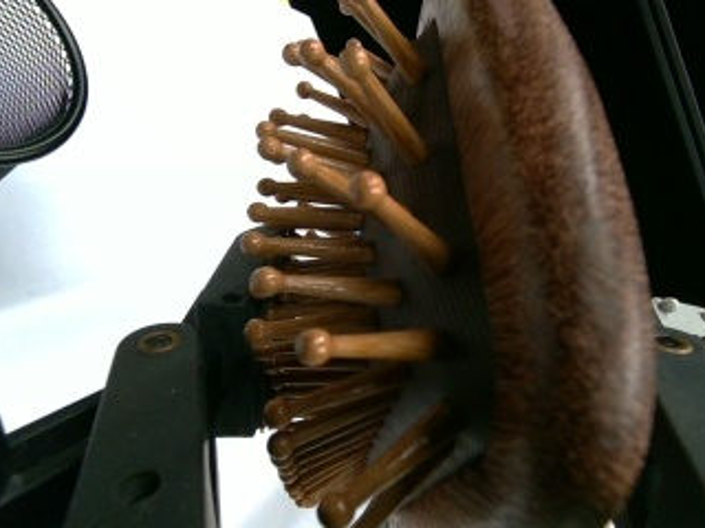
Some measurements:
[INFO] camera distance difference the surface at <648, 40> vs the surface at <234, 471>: 763mm
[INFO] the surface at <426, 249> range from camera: 71mm
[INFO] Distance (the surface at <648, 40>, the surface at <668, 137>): 226mm
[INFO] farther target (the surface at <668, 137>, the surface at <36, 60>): The surface at <668, 137>
